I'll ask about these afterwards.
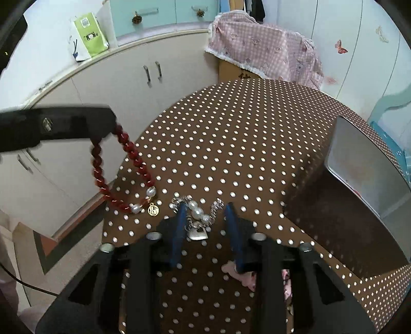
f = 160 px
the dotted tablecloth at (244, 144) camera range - 17.8 centimeters
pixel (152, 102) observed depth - 80.2 centimeters
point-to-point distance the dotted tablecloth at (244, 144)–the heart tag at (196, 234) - 11.2 centimeters
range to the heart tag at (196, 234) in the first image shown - 11.8 centimeters
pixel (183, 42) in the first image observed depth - 67.4 centimeters
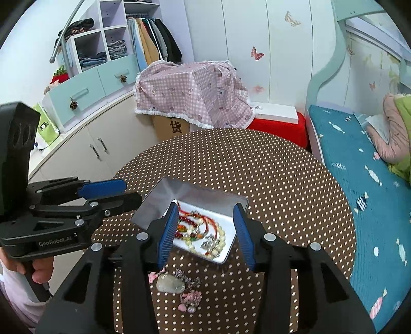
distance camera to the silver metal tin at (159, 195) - 24.4 centimeters
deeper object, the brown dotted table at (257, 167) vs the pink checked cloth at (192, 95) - the pink checked cloth
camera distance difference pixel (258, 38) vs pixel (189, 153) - 59.0 centimeters
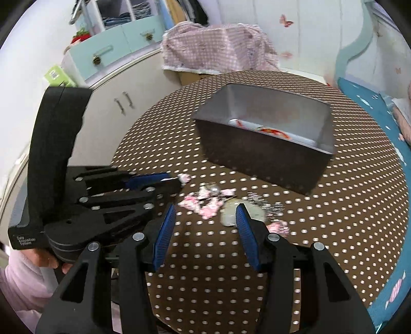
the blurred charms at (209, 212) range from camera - 16.3 centimeters
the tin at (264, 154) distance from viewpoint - 14.6 centimeters
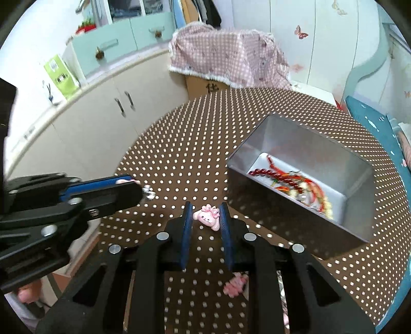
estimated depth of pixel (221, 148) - 23.5 centimeters
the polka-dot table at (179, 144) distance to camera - 25.2 centimeters
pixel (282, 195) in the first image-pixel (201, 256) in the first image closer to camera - pixel (201, 256) in the first image
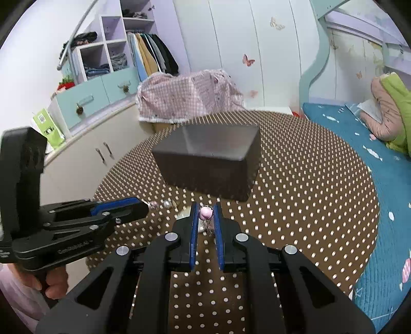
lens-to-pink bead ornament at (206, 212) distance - 12.4 centimeters
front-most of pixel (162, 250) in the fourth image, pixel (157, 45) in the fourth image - pixel (162, 250) in the fourth image
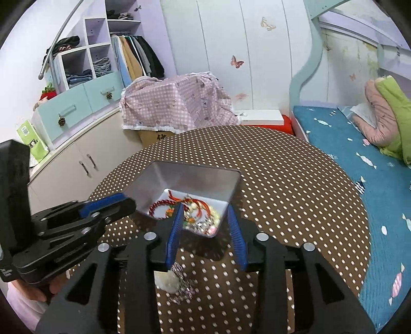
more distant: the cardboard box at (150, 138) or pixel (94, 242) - the cardboard box at (150, 138)
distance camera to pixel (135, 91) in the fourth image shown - 76.7 centimeters
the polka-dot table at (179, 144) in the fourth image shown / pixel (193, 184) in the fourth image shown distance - 8.3 centimeters
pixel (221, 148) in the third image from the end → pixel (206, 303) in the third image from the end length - 20.2 centimeters
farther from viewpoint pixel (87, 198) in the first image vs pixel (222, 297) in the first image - pixel (87, 198) in the first image
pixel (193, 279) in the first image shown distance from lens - 9.7 centimeters
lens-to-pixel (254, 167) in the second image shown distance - 34.0 centimeters
